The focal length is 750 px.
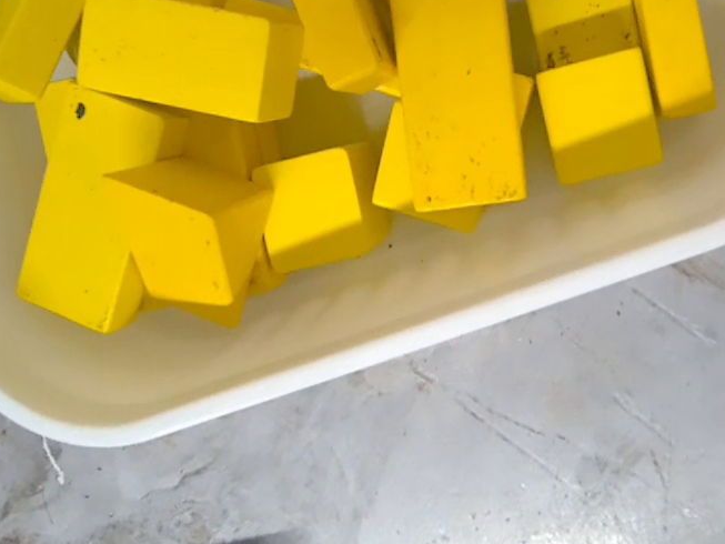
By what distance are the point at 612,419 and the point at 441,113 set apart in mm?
117

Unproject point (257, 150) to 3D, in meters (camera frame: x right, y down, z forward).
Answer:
(-0.030, -0.035, 0.228)

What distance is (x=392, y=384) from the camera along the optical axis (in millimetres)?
260

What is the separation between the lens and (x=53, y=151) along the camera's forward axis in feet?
0.72

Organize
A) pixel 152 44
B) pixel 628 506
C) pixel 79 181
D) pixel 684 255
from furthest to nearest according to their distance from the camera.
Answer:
pixel 628 506 > pixel 79 181 > pixel 152 44 > pixel 684 255

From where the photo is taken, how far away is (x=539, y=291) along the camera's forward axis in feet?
0.57

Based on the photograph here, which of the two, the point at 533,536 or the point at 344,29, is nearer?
the point at 344,29

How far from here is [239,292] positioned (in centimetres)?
21.9

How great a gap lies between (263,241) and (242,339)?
27 millimetres

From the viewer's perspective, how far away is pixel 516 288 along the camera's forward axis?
17.6 centimetres

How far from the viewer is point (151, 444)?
28.8 cm

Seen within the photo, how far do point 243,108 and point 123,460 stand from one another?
0.15 meters

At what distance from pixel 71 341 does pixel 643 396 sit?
174 millimetres

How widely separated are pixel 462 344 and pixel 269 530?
95 mm

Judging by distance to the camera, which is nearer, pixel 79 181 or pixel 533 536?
pixel 79 181

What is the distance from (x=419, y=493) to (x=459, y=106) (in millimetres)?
135

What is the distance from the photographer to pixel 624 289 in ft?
0.76

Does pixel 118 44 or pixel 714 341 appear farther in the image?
pixel 714 341

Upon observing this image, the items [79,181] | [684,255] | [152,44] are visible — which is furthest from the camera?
[79,181]

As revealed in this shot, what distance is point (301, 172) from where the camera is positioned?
0.22 meters

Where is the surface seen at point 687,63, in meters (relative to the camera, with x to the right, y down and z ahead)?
(0.087, -0.052, 0.184)

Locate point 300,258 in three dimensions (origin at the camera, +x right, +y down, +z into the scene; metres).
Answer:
(-0.016, -0.005, 0.224)

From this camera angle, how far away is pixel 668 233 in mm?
165
